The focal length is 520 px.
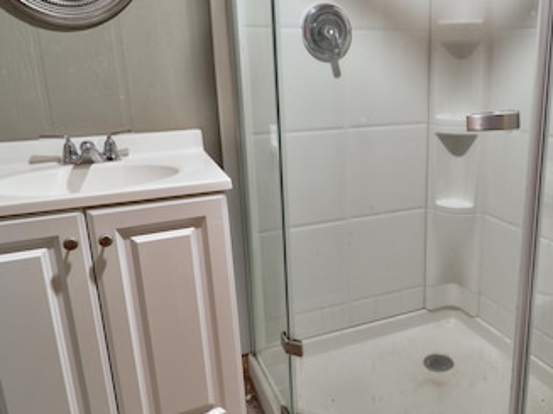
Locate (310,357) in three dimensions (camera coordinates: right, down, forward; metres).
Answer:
(0.13, 0.52, 1.81)

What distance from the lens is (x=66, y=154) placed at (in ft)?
5.23

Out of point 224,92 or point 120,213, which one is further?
point 224,92

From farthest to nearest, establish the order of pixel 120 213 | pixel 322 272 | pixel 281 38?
pixel 322 272 > pixel 281 38 > pixel 120 213

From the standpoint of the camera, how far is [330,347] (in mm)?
1910

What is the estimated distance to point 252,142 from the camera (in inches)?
66.7

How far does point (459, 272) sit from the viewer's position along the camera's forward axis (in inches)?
74.5

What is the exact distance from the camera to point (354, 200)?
6.14ft

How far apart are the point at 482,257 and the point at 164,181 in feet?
3.72

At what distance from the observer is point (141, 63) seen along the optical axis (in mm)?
1656

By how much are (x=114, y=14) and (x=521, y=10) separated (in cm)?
117

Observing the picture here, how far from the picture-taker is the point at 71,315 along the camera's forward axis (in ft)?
4.24

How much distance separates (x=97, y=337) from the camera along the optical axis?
132cm

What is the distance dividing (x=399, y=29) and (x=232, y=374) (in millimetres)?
1221

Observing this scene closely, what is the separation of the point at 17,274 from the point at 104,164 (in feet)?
1.51

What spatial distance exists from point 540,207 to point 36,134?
1388 mm

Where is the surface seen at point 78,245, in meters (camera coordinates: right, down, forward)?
(-0.43, 0.09, 1.25)

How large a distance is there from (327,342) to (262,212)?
0.57 metres

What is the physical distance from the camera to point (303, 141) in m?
1.75

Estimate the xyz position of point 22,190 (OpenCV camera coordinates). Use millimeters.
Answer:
(-644, -45, 1490)

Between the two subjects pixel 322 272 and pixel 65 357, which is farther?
pixel 322 272

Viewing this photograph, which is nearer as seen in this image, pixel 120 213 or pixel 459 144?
pixel 120 213

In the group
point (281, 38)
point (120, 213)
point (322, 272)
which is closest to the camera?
point (120, 213)
